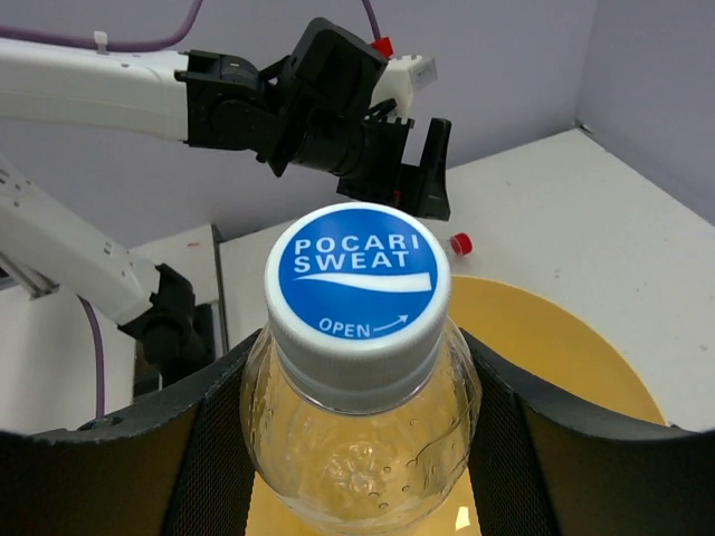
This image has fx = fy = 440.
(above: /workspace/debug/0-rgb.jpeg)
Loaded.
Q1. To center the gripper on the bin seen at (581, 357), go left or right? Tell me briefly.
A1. Right, as far as I can tell.

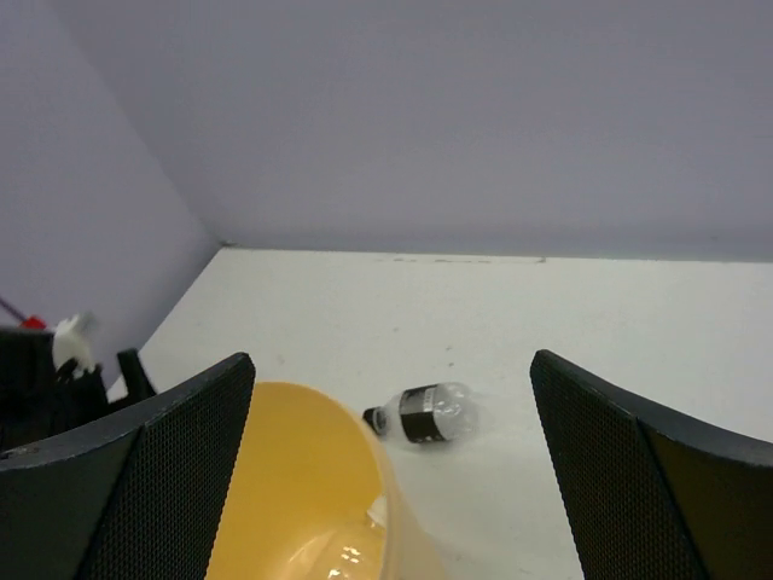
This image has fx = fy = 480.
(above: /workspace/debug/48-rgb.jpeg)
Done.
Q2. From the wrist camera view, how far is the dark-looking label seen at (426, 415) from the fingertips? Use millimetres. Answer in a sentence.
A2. The gap is 386 millimetres.

